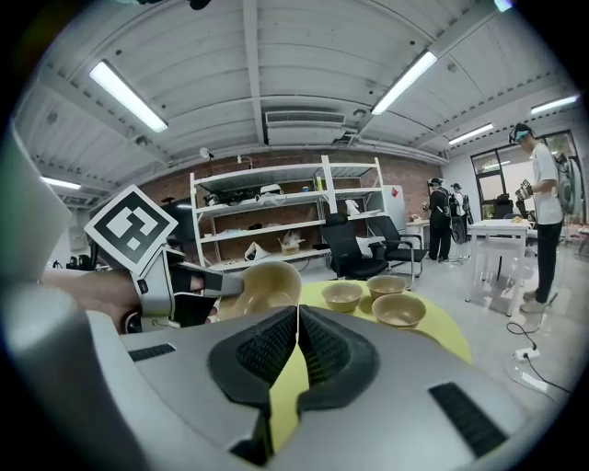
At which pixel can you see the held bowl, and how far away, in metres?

x=260, y=284, 0.20 metres

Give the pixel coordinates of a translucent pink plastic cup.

There isn't a translucent pink plastic cup in this view.

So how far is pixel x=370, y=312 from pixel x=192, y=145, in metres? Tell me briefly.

3.56 metres or so.

